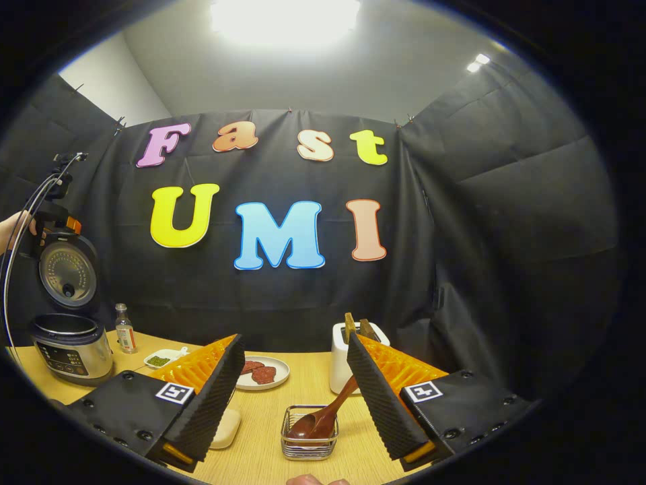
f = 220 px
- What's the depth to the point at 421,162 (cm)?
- 102.6 cm
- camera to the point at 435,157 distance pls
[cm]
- 91.2 cm
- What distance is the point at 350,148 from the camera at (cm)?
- 104.7 cm
